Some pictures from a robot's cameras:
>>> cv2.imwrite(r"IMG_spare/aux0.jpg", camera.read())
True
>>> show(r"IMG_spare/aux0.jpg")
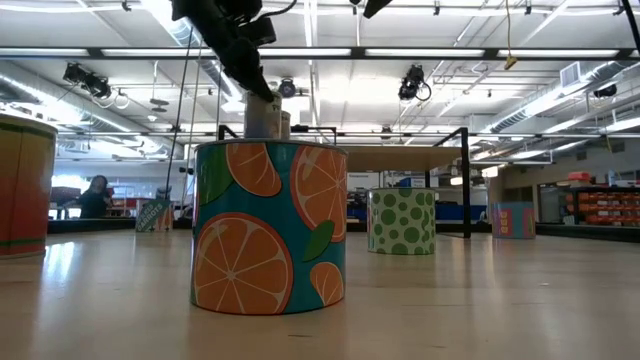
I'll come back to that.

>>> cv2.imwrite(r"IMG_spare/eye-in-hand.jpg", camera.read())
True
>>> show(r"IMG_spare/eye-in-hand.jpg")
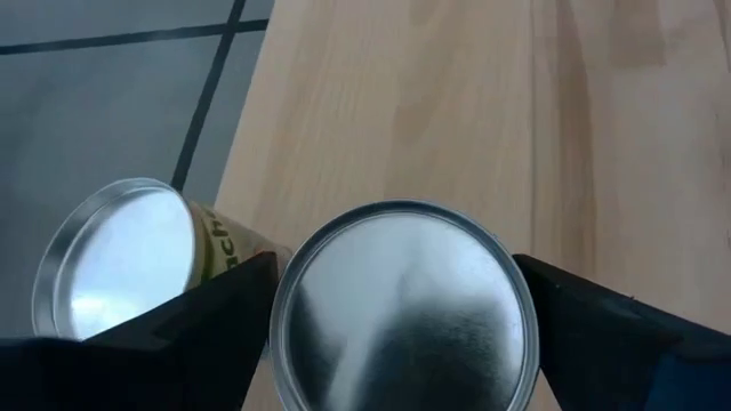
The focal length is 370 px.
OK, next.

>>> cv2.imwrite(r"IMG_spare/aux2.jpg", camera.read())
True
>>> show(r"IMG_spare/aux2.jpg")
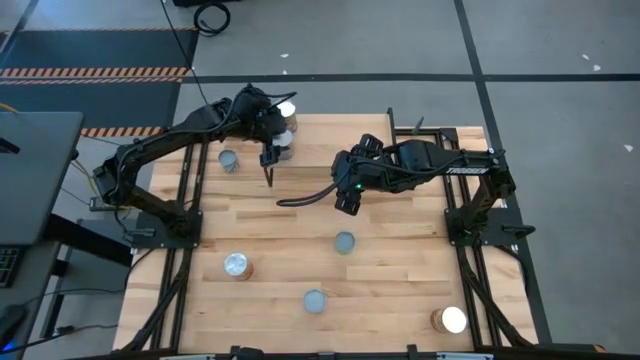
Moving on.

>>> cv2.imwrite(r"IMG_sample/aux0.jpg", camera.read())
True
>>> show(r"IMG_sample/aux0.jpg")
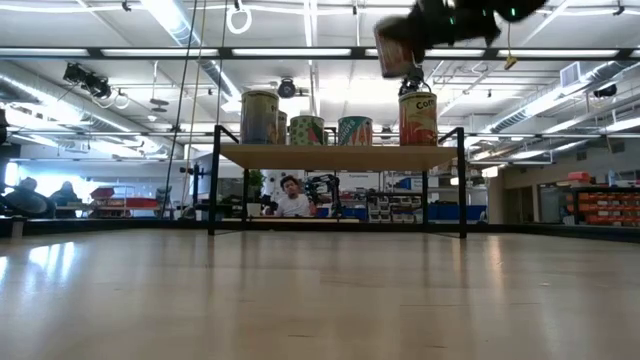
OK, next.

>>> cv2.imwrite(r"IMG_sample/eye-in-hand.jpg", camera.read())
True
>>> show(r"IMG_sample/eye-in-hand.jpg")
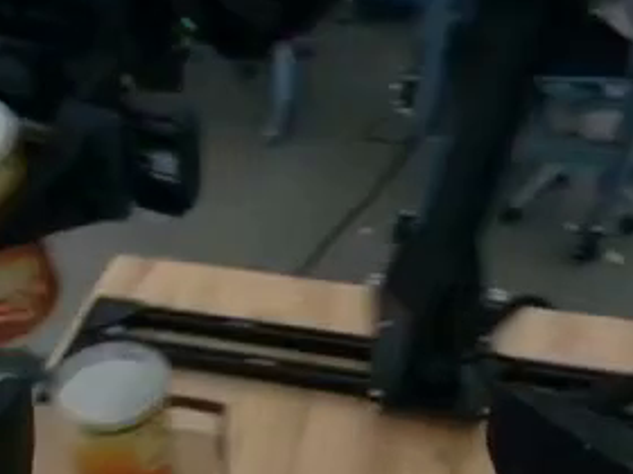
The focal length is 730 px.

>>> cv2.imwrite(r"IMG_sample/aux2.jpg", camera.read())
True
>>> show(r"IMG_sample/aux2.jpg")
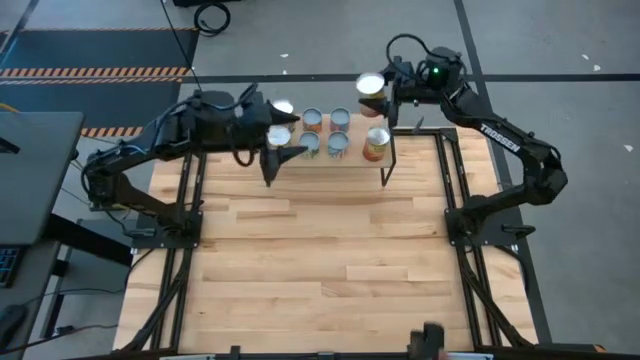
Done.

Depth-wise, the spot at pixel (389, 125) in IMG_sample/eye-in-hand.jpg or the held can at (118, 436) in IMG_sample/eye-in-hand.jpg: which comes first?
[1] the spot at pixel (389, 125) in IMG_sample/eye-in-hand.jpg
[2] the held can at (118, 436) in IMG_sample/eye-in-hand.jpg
[2] the held can at (118, 436) in IMG_sample/eye-in-hand.jpg

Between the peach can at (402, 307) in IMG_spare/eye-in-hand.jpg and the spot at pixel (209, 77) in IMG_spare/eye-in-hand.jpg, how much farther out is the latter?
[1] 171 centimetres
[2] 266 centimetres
[1] 171 centimetres

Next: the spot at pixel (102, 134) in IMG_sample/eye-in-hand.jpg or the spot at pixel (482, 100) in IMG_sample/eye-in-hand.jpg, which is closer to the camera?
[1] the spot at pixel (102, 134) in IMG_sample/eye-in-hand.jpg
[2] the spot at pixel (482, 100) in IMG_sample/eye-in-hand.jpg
[1] the spot at pixel (102, 134) in IMG_sample/eye-in-hand.jpg

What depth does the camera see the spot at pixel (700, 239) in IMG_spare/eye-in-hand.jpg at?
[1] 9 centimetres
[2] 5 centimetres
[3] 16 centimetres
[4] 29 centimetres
[4] 29 centimetres

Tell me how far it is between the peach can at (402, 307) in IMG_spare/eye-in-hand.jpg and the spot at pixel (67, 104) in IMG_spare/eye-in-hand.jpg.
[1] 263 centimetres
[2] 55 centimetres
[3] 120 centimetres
[1] 263 centimetres

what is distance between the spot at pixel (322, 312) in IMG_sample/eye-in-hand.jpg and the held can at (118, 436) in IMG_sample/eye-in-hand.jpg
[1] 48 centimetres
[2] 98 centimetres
[1] 48 centimetres

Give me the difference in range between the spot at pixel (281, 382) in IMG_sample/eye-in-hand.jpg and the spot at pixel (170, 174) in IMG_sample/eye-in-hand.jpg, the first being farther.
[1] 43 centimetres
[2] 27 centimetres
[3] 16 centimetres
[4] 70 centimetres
[1] 43 centimetres

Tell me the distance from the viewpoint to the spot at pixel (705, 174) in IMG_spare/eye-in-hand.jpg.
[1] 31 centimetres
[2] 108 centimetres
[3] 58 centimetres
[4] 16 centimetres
[1] 31 centimetres

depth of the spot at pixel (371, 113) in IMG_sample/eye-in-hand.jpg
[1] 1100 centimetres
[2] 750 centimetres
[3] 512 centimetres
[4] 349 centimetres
[4] 349 centimetres

